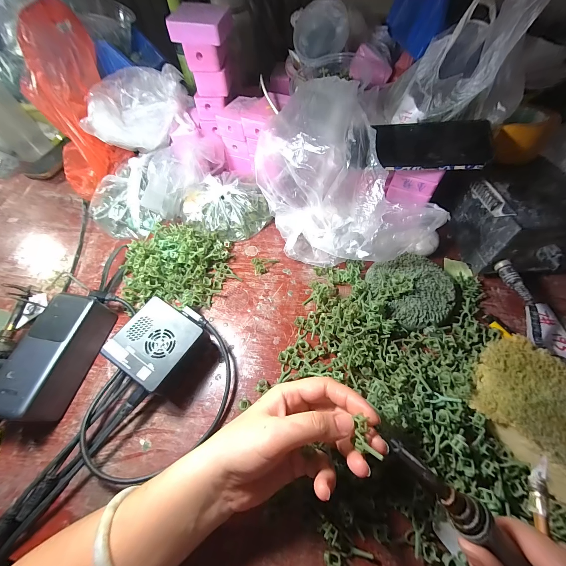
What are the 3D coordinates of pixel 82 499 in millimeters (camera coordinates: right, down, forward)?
(-189, 204, 237)

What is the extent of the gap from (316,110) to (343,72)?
0.568ft

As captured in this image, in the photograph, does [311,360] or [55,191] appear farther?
[55,191]

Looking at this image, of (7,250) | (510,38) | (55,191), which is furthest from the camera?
(55,191)

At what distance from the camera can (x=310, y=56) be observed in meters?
0.398

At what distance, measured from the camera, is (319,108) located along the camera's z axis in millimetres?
274

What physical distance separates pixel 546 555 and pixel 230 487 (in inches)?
7.65

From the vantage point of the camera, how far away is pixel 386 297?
0.299 m

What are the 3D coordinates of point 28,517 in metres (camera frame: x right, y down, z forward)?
(-0.224, 0.206, 0.221)

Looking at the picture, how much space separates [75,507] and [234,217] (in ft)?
1.191

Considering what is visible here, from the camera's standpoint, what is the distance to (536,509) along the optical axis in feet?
0.560

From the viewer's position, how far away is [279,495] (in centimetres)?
22.5

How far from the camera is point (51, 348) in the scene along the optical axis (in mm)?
262

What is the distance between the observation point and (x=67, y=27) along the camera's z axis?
34.2 centimetres

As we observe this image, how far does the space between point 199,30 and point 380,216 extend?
32.7 centimetres

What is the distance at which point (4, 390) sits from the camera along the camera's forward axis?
9.42 inches

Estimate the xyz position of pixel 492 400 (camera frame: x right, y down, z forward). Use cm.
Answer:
(19.3, 10.8, 23.1)

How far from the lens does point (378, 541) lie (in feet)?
0.692

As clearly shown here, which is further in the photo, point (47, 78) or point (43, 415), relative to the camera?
point (47, 78)

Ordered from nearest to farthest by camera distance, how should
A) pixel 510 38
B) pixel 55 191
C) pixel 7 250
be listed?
pixel 510 38 < pixel 7 250 < pixel 55 191

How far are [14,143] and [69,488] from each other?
657 millimetres

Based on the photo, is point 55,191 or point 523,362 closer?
point 523,362

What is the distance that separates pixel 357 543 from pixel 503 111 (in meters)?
0.464
